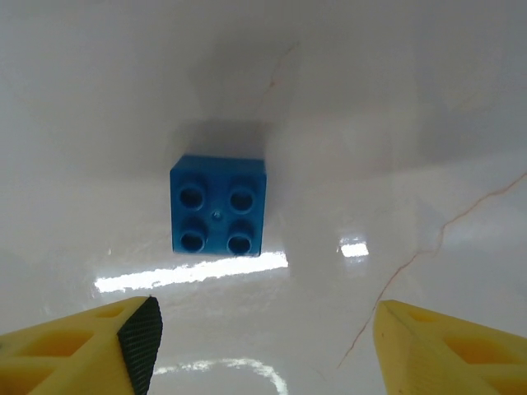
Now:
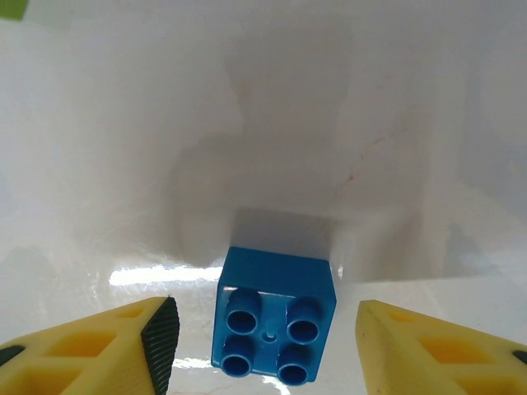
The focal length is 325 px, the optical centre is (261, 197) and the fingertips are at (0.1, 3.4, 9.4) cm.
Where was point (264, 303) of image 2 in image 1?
[209, 185]
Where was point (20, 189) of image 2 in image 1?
out of view
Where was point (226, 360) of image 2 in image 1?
[183, 237]
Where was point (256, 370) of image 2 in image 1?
[210, 250]
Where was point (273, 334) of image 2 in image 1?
[220, 213]
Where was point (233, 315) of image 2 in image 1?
[183, 192]
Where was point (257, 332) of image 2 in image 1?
[205, 210]
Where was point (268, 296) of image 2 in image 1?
[212, 179]
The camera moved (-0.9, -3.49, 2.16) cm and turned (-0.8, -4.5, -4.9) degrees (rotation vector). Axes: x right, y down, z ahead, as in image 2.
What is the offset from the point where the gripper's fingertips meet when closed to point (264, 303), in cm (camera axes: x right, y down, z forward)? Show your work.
Match in image 1: (209, 185)
Lens distortion: small
Without the rotation = (209, 185) rotated by (0.8, 4.5, 4.9) degrees = (236, 177)
Shift in y = 177 - 303 = -126 px
Pixels from centre = 177 - 197 = -20 px
Depth = (focal length * move down - pixels from centre * move ahead) / shift = (325 * (-3.49) - (-20) * 2.16) / (-126) = (-1134.25 - (-43.2)) / (-126) = -1091.05 / (-126) = 8.7 cm
Right of the camera = (x - centre x) * depth / focal length = (264 - 261) * 8.7 / 325 = 0.1 cm
Down from the camera = (y - centre y) * depth / focal length = (303 - 197) * 8.7 / 325 = 2.8 cm
Offset = (right, down, depth) - fingertips = (0.1, 2.8, 8.7) - (0.1, 3.4, 9.4) = (0.0, -0.6, -0.7) cm
Is that point where the fingertips would close? yes
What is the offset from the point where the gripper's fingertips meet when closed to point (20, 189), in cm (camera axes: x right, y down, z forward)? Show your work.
Match in image 1: out of view, so can't triangulate
Depth by eye ≈ 9.9 cm
Right of the camera = (x - centre x) * depth / focal length = (20 - 261) * 9.9 / 325 = -7.3 cm
Down from the camera = (y - centre y) * depth / focal length = (189 - 197) * 9.9 / 325 = -0.2 cm
Offset = (right, down, depth) - fingertips = (-7.3, -0.2, 9.9) - (0.1, 3.4, 9.4) = (-7.4, -3.6, 0.5) cm
Is that point where the fingertips would close? no
